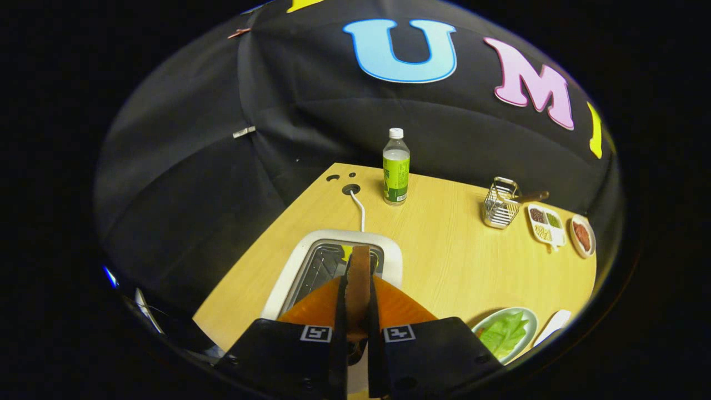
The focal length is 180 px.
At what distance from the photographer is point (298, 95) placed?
1.642 ft

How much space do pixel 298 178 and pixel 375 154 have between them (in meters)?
0.365

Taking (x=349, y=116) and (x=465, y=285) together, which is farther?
(x=349, y=116)

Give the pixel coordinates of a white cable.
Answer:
(360, 208)

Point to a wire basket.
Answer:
(500,204)

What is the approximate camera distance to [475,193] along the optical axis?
1.510ft

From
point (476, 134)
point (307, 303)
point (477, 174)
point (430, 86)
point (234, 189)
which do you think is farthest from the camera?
point (234, 189)

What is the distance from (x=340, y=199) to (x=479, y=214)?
0.377m

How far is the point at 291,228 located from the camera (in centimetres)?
42.3

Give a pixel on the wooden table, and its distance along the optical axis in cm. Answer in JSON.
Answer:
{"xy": [444, 261], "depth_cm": 31.5}

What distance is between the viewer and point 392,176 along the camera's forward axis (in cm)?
39.9

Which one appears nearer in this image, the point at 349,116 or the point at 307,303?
the point at 307,303

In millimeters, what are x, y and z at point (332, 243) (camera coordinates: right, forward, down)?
(-30, 189, 44)

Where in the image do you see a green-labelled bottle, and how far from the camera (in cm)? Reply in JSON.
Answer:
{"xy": [396, 166], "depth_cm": 37.8}

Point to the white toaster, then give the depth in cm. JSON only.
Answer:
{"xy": [297, 266], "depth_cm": 16.8}

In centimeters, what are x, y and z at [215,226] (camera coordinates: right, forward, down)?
(-53.3, 51.4, 8.1)

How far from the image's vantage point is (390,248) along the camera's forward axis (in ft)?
0.562

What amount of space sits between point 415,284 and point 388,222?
17.5 cm

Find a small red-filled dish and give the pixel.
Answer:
(582, 236)

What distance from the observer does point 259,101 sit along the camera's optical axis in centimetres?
49.3

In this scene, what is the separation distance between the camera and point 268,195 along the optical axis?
706mm

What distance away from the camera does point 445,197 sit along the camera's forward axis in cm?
45.9

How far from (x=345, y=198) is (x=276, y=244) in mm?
228
